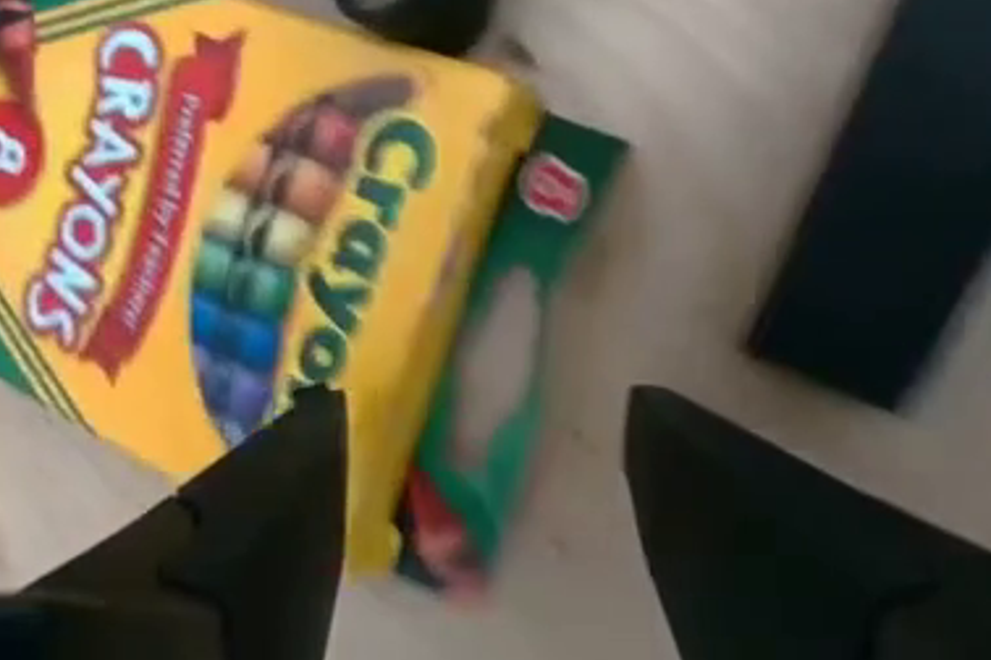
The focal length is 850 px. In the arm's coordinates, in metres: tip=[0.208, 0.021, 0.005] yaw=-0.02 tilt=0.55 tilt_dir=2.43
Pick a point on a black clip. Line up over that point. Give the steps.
Black clip: pixel (950, 142)
Going straight down, the gripper lands at: (520, 400)
Offset right in the picture ≈ 0.053 m
Offset up in the picture ≈ 0.035 m
Picture right, in the arm's axes = (cos(yaw), sin(yaw)) = (cos(-0.02), sin(-0.02)) = (1.000, -0.020)
Picture up, in the arm's axes = (-sin(yaw), cos(yaw)) = (0.020, 1.000)
Move = offset right × picture right + offset up × picture up = 0.053 × (1.000, -0.020) + 0.035 × (0.020, 1.000) = (0.054, 0.034) m
Goal = tip + move = (0.208, 0.021) + (0.054, 0.034) = (0.262, 0.055) m
Length of the move = √(0.054² + 0.034²) = 0.064 m
Lined up to begin with (within 0.02 m)? 0.064 ≥ 0.02, so no
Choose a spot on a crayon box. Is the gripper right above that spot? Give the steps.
Crayon box: pixel (242, 244)
Going straight down, the gripper lands at: (520, 400)
Offset right in the picture ≈ -0.039 m
Offset up in the picture ≈ 0.023 m
Picture right, in the arm's axes = (cos(yaw), sin(yaw)) = (cos(-0.02), sin(-0.02)) = (1.000, -0.020)
Picture up, in the arm's axes = (-sin(yaw), cos(yaw)) = (0.020, 1.000)
Move = offset right × picture right + offset up × picture up = -0.039 × (1.000, -0.020) + 0.023 × (0.020, 1.000) = (-0.039, 0.024) m
Goal = tip + move = (0.208, 0.021) + (-0.039, 0.024) = (0.169, 0.045) m
Length of the move = √((-0.039)² + 0.024²) = 0.046 m
Lined up (within 0.02 m)? 0.046 ≥ 0.02, so no
